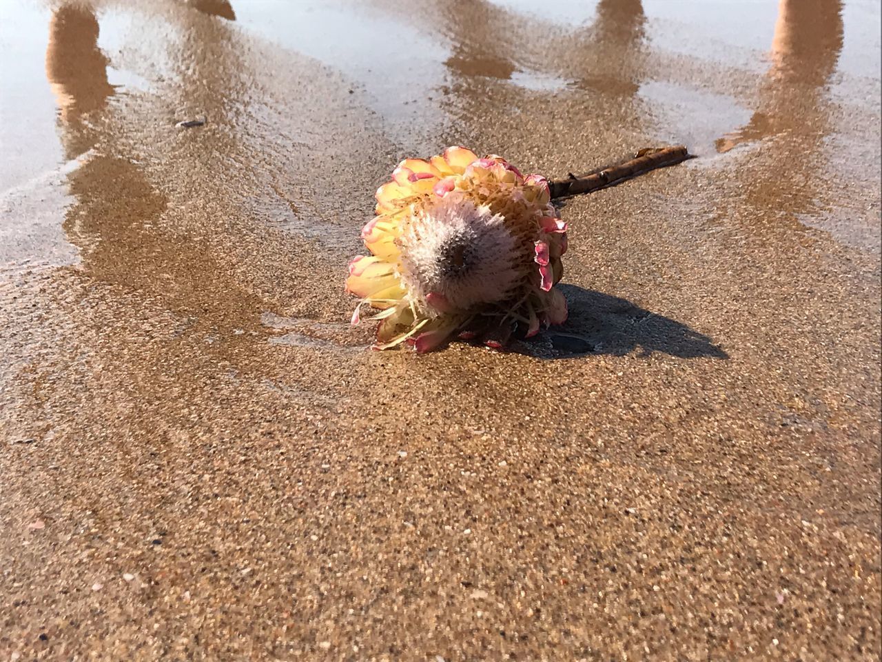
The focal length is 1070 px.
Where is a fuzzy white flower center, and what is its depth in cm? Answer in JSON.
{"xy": [459, 255], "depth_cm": 38.2}
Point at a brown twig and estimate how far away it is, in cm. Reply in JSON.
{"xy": [619, 171], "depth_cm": 59.1}
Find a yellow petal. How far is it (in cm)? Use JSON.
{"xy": [371, 285], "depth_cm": 40.6}
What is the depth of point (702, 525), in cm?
32.8
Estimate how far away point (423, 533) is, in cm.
32.7
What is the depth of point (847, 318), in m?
0.436
